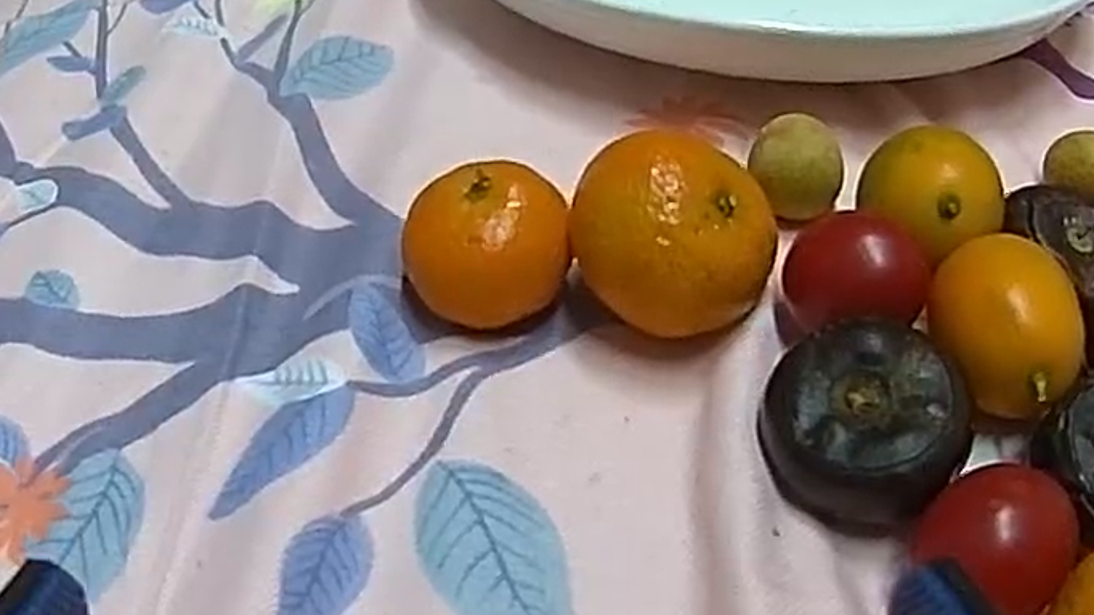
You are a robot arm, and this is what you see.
width (the orange fruit near (676, 232)): 1.8 inches
the orange fruit near (676, 232) distance to camera: 7.6 inches
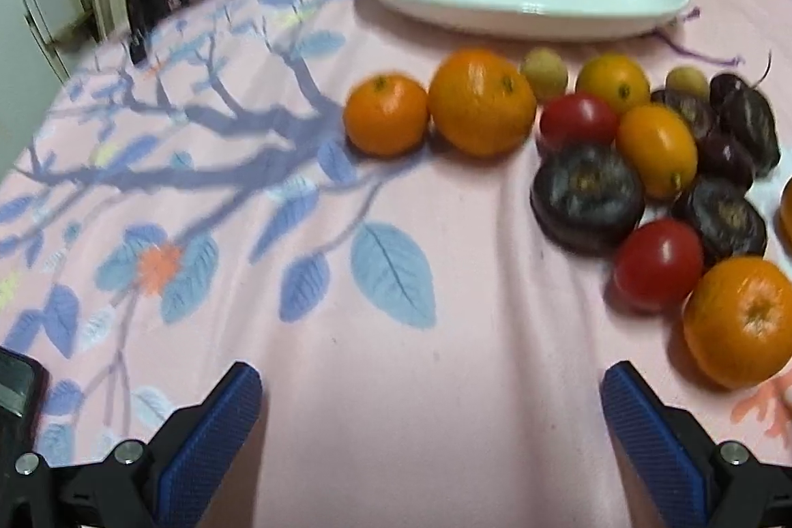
the orange fruit near (481, 99) distance to camera: 5.9 inches
